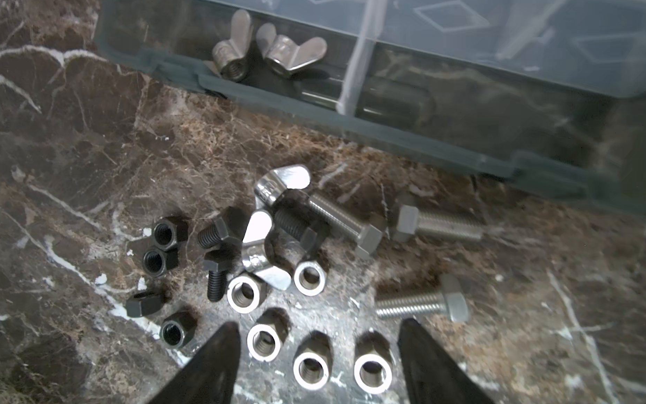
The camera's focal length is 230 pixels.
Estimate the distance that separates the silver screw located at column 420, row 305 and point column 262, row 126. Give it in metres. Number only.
0.150

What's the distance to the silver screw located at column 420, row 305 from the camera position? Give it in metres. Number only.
0.139

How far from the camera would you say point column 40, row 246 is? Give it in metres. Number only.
0.199

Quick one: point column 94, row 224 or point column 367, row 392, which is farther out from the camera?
point column 94, row 224

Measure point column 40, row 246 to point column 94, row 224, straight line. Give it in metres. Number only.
0.059

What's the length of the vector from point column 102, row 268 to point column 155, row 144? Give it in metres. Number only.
0.106

